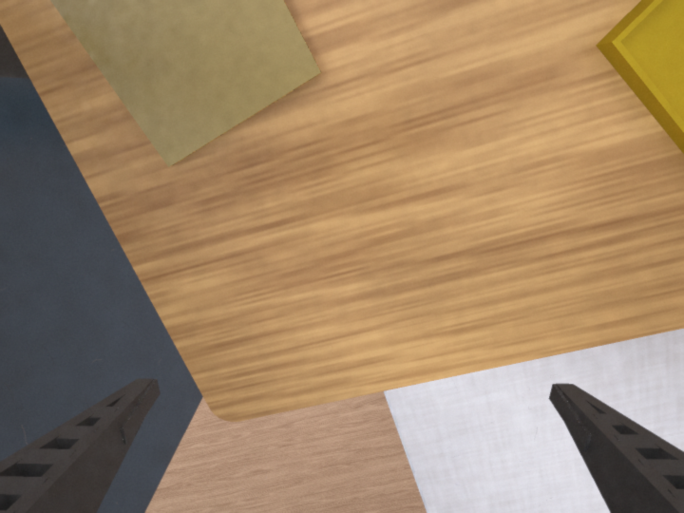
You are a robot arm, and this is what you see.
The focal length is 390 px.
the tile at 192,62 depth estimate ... 16 cm
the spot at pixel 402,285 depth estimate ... 20 cm
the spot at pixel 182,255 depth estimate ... 19 cm
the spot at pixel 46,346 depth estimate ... 39 cm
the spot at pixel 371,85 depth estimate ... 16 cm
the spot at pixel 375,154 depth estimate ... 17 cm
